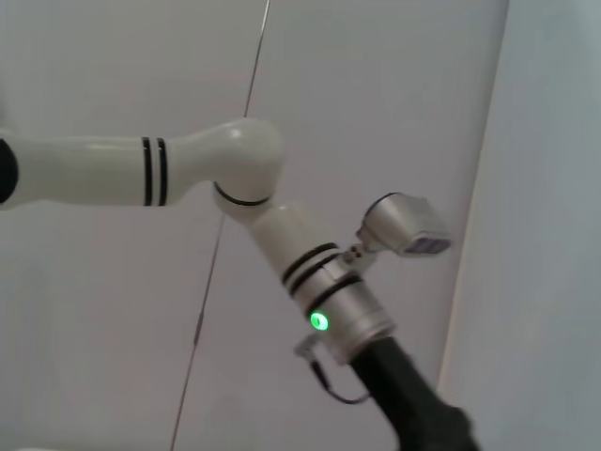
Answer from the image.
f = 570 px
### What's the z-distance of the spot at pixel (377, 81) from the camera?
30.8 inches

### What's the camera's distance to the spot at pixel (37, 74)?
27.4 inches

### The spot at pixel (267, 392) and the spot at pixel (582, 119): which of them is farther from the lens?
The spot at pixel (267, 392)

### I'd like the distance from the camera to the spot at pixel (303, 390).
31.1 inches

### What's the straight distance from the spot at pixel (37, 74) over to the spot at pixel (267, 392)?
19.7 inches

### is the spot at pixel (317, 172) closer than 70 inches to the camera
Yes

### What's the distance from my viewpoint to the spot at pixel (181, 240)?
29.4 inches

